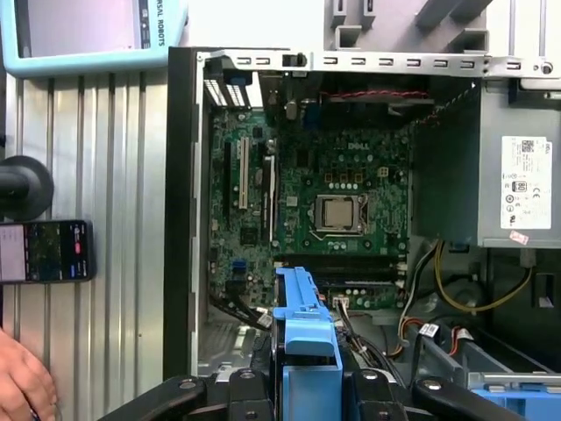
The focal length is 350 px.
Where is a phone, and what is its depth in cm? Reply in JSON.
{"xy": [39, 250], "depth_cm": 43.3}
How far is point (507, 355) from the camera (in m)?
0.339
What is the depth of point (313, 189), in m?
0.428
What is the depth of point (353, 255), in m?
0.426
